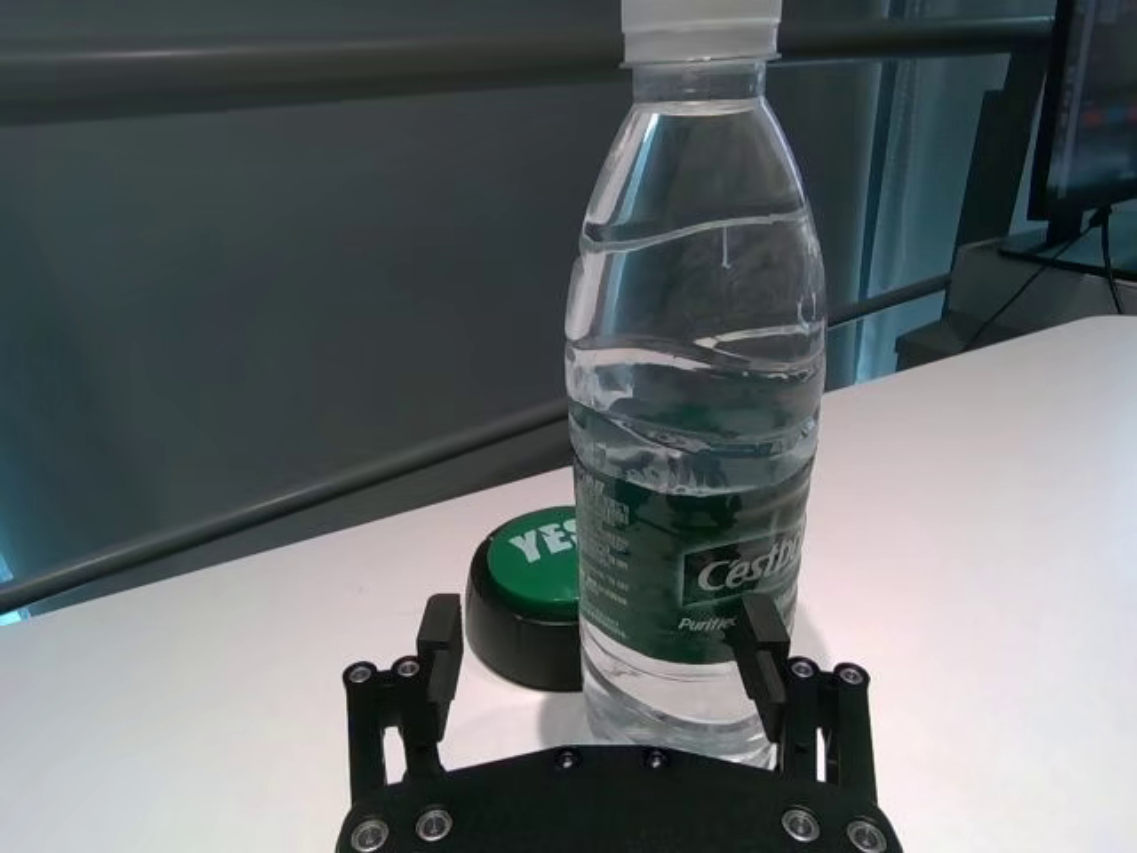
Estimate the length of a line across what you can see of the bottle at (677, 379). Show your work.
Physical span: about 5.9 cm
Edge pixels: (565, 375), (822, 385)
Apparent span = sqrt((822 - 565)^2 + (385 - 375)^2) = 257 px
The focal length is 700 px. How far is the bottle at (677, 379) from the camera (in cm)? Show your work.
Depth = focal length * physical span / apparent span = 700 * 5.9 / 257 = 16.1 cm
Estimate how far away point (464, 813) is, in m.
0.10
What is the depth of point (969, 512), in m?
0.35
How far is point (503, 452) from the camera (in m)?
0.77
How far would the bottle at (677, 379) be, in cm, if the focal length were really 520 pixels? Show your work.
Depth = focal length * physical span / apparent span = 520 * 5.9 / 257 = 11.9 cm
